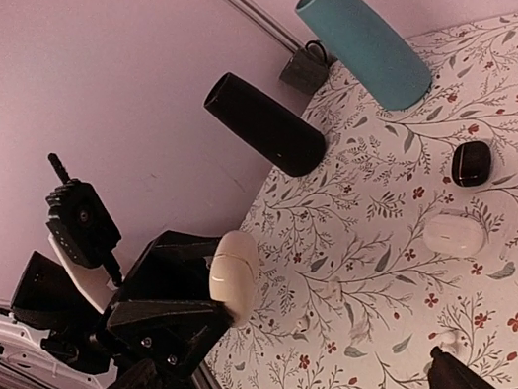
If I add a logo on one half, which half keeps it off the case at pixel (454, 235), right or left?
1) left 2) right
1
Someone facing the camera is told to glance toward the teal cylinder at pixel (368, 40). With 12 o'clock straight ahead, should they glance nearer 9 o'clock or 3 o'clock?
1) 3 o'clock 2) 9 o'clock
2
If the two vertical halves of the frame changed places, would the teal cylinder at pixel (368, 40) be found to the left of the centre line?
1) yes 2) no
1
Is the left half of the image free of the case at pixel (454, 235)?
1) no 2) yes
2
